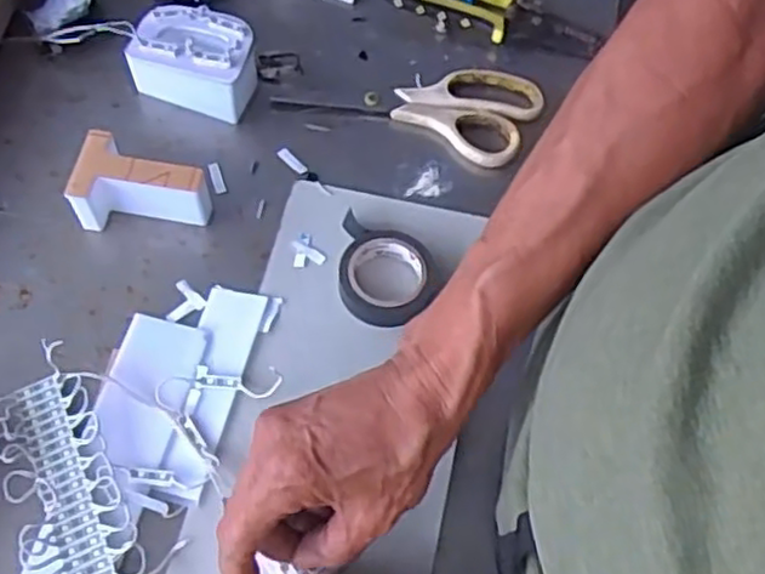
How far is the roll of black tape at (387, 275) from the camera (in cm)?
51.2
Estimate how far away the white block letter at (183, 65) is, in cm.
58.2
